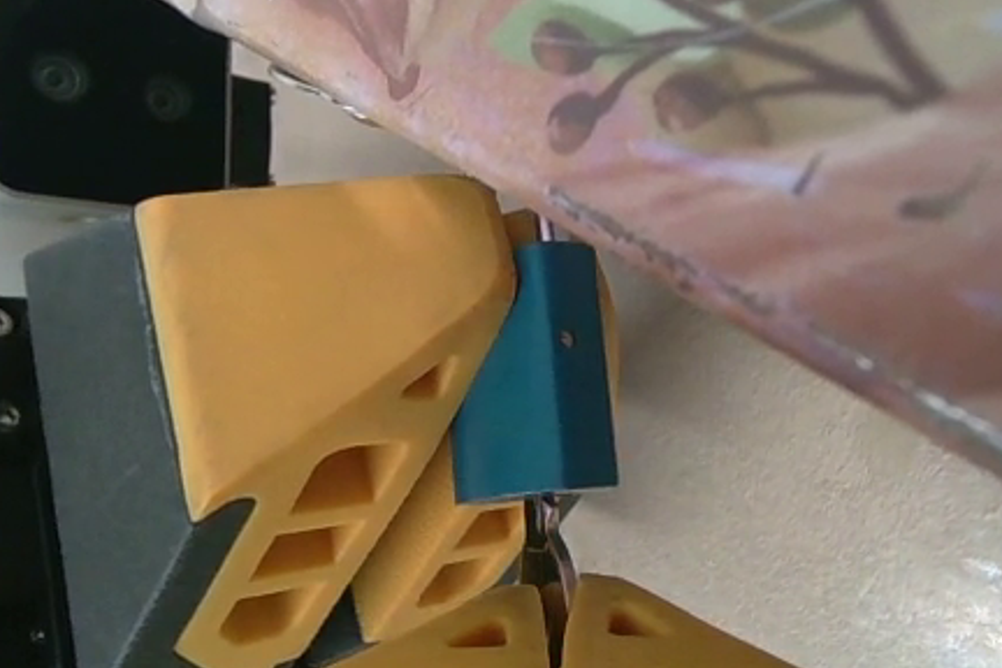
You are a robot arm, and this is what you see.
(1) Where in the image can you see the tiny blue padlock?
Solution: [536, 376]
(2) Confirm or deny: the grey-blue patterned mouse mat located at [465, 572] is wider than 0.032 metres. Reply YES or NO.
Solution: The camera can't see the grey-blue patterned mouse mat from here.
